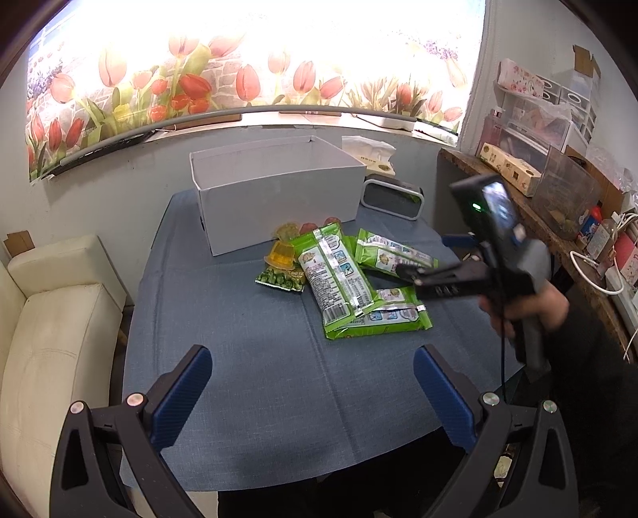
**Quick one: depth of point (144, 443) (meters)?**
0.043 metres

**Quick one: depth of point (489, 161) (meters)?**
0.641 metres

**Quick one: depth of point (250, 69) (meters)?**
0.417 metres

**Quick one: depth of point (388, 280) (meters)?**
0.371 metres

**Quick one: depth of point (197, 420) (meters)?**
0.203 metres

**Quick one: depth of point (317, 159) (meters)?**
0.529 metres

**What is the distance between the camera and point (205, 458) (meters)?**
0.177 metres

